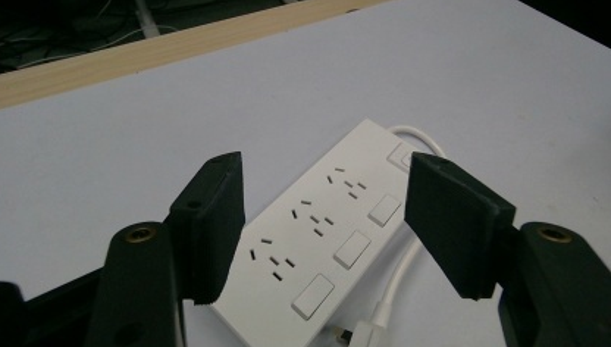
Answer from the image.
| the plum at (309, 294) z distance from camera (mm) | Not in this picture. |
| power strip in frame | Yep. |
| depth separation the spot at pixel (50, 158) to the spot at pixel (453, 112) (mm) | 74 |
